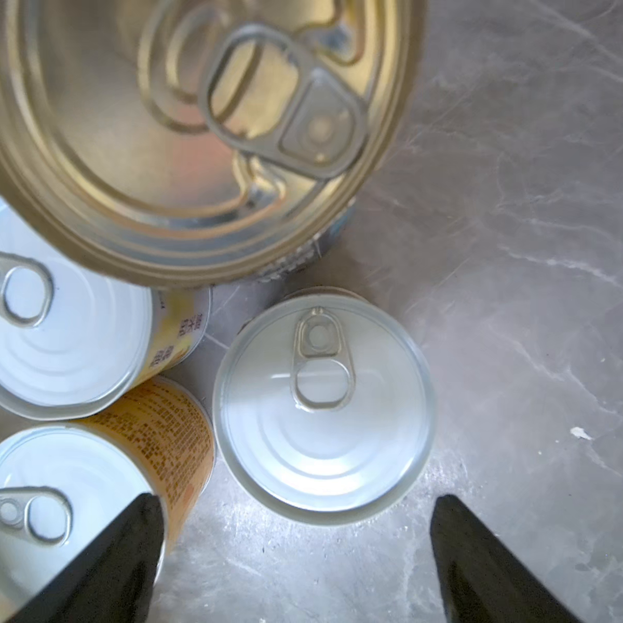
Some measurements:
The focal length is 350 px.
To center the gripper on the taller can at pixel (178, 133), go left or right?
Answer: left
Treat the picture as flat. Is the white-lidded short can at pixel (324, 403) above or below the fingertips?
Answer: above
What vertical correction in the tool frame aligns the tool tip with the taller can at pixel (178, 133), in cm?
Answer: 8.7 up
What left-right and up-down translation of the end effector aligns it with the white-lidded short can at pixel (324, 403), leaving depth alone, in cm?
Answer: 1.1 right / 0.7 up
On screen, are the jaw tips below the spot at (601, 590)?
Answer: no
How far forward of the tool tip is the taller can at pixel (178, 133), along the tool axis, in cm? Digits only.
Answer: 1.3
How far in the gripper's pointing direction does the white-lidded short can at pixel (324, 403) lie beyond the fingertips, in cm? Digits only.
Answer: 3.4
